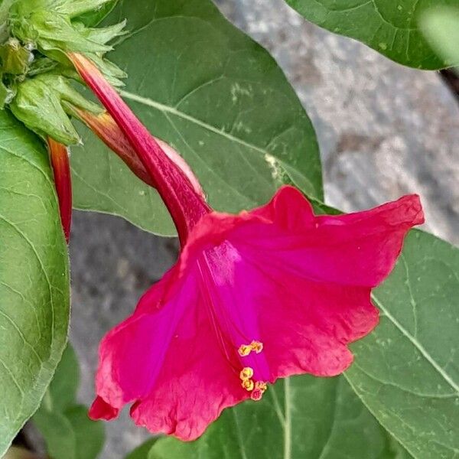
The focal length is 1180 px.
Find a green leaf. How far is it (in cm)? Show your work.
Location: (290, 426)
Opposite edges: (138, 458), (375, 419)
Size in the image = √((375 - 138)² + (458 - 419)²) = 240 px
Real size ≈ 2.8 cm
Distance from the camera = focal length × real size / size in the image = 1180 × 2.8 / 240 = 13.8 cm
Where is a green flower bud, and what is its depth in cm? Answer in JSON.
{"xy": [50, 107], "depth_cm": 9.5}
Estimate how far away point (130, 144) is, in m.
0.10
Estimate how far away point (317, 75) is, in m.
0.17
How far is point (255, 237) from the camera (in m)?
0.10
